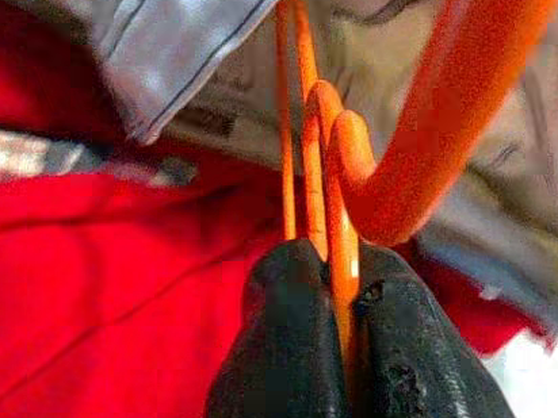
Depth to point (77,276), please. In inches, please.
Somewhere near 7.3 in.
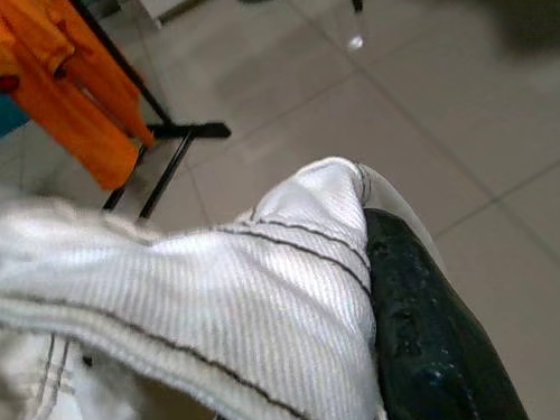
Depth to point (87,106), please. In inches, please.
Somewhere near 38.7 in.
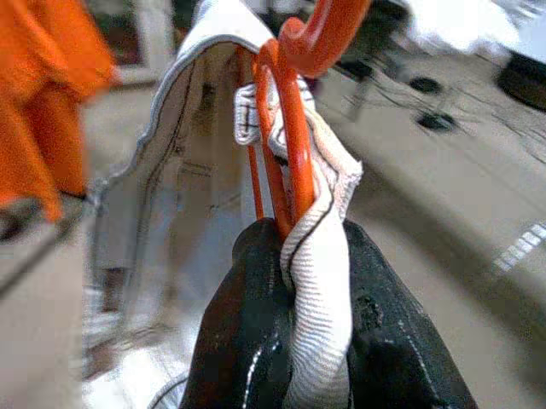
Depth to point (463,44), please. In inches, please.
Somewhere near 21.9 in.
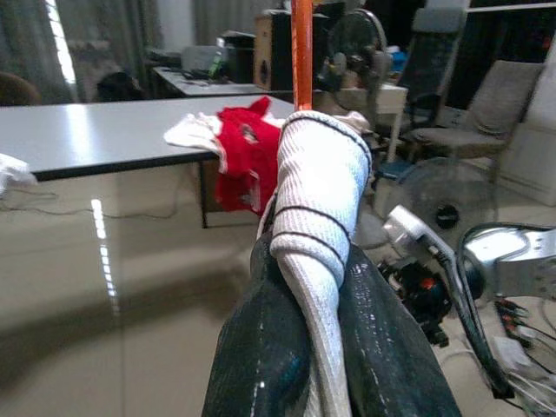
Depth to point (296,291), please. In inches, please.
Somewhere near 2.5 in.
